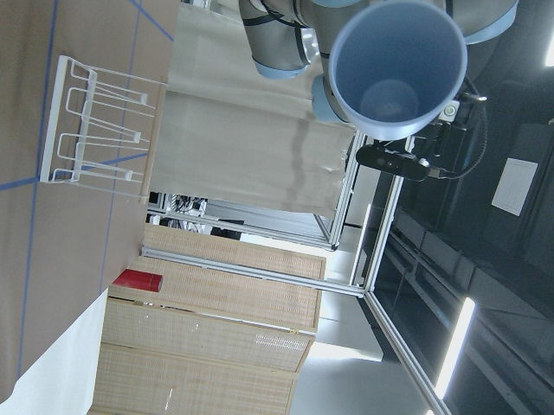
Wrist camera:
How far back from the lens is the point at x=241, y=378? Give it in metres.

2.21 metres.

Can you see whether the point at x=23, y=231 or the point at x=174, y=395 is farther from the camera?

The point at x=174, y=395.

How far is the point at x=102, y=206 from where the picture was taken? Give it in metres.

1.06 metres.

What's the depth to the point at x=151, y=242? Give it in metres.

2.02 metres.

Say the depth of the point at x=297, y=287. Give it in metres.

2.07 metres.

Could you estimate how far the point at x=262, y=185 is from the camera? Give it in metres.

2.12 metres.

